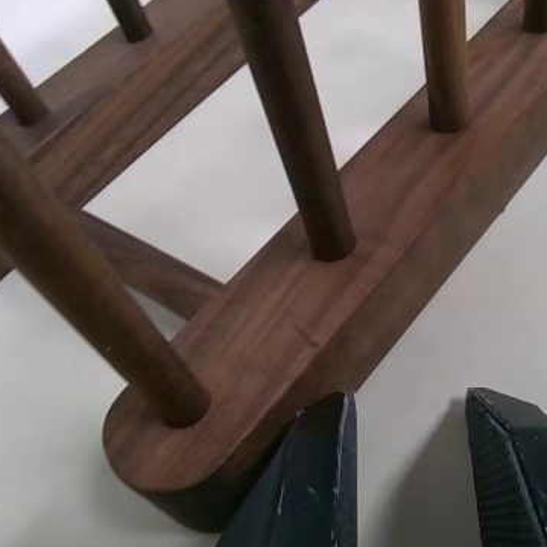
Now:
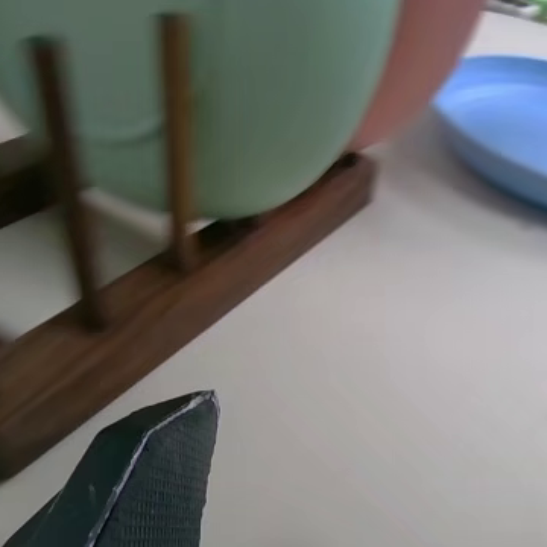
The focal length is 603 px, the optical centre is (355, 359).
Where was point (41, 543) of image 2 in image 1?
on the gripper
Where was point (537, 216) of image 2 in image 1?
out of view
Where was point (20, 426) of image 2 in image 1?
[254, 440]
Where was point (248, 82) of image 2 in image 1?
out of view
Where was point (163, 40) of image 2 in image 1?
out of view
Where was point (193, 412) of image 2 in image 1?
on the gripper
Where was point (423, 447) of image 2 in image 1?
out of view
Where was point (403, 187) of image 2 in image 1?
out of view
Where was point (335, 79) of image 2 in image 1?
out of view
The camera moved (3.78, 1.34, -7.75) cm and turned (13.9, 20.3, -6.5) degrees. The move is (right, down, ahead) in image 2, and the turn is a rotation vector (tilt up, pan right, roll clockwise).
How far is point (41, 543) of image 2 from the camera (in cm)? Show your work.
Match in image 1: it moves with the camera, so can't triangulate
Estimated depth ~ 6.1 cm
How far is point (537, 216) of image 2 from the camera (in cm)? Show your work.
Match in image 1: out of view, so can't triangulate
Estimated depth ~ 31.4 cm
